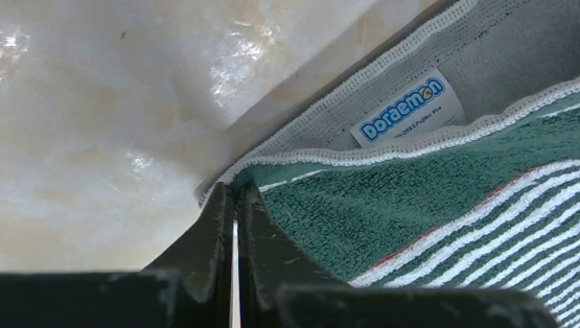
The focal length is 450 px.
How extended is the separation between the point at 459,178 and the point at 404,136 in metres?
0.04

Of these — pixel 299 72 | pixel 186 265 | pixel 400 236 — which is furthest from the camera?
pixel 400 236

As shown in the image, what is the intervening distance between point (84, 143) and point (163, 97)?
2.7cm

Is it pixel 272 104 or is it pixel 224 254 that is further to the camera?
pixel 272 104

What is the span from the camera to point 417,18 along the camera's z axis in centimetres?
14.4

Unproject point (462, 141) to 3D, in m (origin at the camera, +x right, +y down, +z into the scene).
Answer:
(0.054, -0.007, 0.151)

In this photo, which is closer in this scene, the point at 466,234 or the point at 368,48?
the point at 368,48

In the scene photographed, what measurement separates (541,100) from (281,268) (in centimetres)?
11.8

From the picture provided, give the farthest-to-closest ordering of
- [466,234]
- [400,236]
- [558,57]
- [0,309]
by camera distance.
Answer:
[466,234]
[400,236]
[558,57]
[0,309]

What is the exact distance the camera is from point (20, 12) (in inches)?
3.95

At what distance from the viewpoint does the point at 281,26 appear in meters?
0.13

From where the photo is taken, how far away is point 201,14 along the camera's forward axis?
118 millimetres

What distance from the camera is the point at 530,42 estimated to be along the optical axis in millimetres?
160

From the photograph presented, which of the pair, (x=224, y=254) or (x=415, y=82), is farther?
(x=415, y=82)

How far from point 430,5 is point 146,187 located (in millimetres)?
107

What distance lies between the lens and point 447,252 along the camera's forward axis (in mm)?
211

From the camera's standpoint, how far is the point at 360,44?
142mm

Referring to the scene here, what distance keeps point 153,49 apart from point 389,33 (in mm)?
73

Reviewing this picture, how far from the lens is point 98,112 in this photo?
12.3 centimetres

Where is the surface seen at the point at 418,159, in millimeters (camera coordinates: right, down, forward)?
(45, -2, 167)

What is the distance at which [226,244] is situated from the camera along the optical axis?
0.318 ft

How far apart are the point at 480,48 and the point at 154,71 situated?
0.352ft

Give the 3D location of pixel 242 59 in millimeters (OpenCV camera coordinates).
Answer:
(-14, -31, 130)
